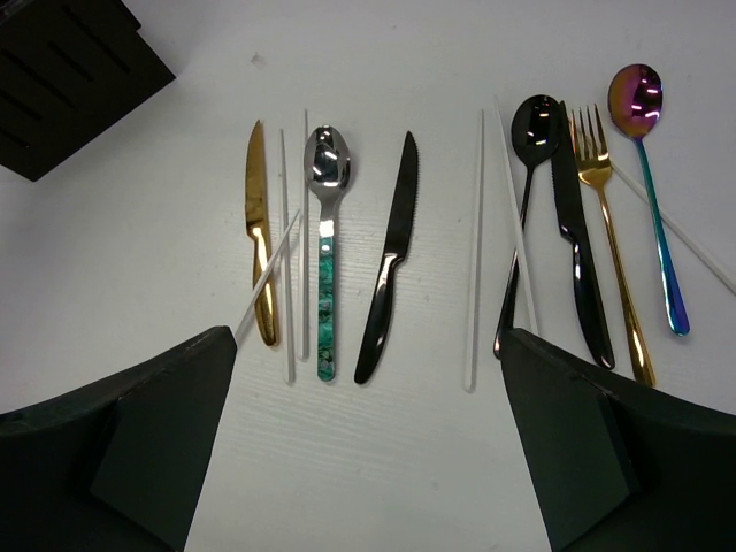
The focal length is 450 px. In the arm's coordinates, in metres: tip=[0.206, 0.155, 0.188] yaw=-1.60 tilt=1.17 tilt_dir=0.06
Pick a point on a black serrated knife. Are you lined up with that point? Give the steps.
Black serrated knife: pixel (407, 183)
Spot straight below the gripper: (422, 381)
Offset right in the picture ~ -0.006 m
Offset up in the picture ~ 0.159 m
Picture right, in the arm's axes = (cos(yaw), sin(yaw)) = (cos(-1.60), sin(-1.60)) = (-0.029, -1.000)
Picture up, in the arm's axes = (-sin(yaw), cos(yaw)) = (1.000, -0.029)
Move = offset right * picture right + offset up * picture up = -0.006 * (-0.029, -1.000) + 0.159 * (1.000, -0.029) = (0.159, 0.001) m
Goal = tip + move = (0.206, 0.155) + (0.159, 0.001) = (0.365, 0.156) m
Length of the move = sqrt(0.159**2 + 0.001**2) = 0.159 m
Lined up (within 0.02 m)? 0.159 >= 0.02, so no
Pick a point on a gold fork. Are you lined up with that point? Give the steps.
Gold fork: pixel (591, 158)
Spot straight below the gripper: (422, 381)
Offset right in the picture ~ 0.137 m
Offset up in the picture ~ 0.164 m
Picture right, in the arm's axes = (cos(yaw), sin(yaw)) = (cos(-1.60), sin(-1.60)) = (-0.029, -1.000)
Picture up, in the arm's axes = (-sin(yaw), cos(yaw)) = (1.000, -0.029)
Move = offset right * picture right + offset up * picture up = 0.137 * (-0.029, -1.000) + 0.164 * (1.000, -0.029) = (0.160, -0.142) m
Goal = tip + move = (0.206, 0.155) + (0.160, -0.142) = (0.366, 0.013) m
Length of the move = sqrt(0.160**2 + (-0.142)**2) = 0.214 m
Lined up (within 0.02 m)? 0.214 >= 0.02, so no
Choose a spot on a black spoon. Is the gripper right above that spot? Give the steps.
Black spoon: pixel (535, 125)
Spot straight below the gripper: (422, 381)
Offset right in the picture ~ 0.097 m
Offset up in the picture ~ 0.189 m
Picture right, in the arm's axes = (cos(yaw), sin(yaw)) = (cos(-1.60), sin(-1.60)) = (-0.029, -1.000)
Picture up, in the arm's axes = (-sin(yaw), cos(yaw)) = (1.000, -0.029)
Move = offset right * picture right + offset up * picture up = 0.097 * (-0.029, -1.000) + 0.189 * (1.000, -0.029) = (0.186, -0.102) m
Goal = tip + move = (0.206, 0.155) + (0.186, -0.102) = (0.392, 0.053) m
Length of the move = sqrt(0.186**2 + (-0.102)**2) = 0.212 m
Lined up (within 0.02 m)? 0.212 >= 0.02, so no
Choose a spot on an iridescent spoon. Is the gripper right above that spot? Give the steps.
Iridescent spoon: pixel (635, 92)
Spot straight below the gripper: (422, 381)
Offset right in the picture ~ 0.170 m
Offset up in the picture ~ 0.206 m
Picture right, in the arm's axes = (cos(yaw), sin(yaw)) = (cos(-1.60), sin(-1.60)) = (-0.029, -1.000)
Picture up, in the arm's axes = (-sin(yaw), cos(yaw)) = (1.000, -0.029)
Move = offset right * picture right + offset up * picture up = 0.170 * (-0.029, -1.000) + 0.206 * (1.000, -0.029) = (0.201, -0.176) m
Goal = tip + move = (0.206, 0.155) + (0.201, -0.176) = (0.407, -0.021) m
Length of the move = sqrt(0.201**2 + (-0.176)**2) = 0.267 m
Lined up (within 0.02 m)? 0.267 >= 0.02, so no
